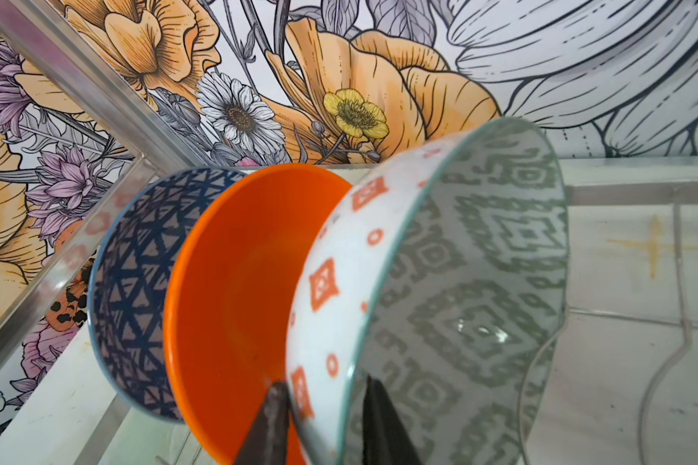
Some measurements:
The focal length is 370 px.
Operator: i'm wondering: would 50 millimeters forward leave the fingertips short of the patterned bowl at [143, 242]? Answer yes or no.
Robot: Yes
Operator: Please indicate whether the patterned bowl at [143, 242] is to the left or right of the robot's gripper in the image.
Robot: Left
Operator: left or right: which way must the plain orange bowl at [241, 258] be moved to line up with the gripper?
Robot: Right
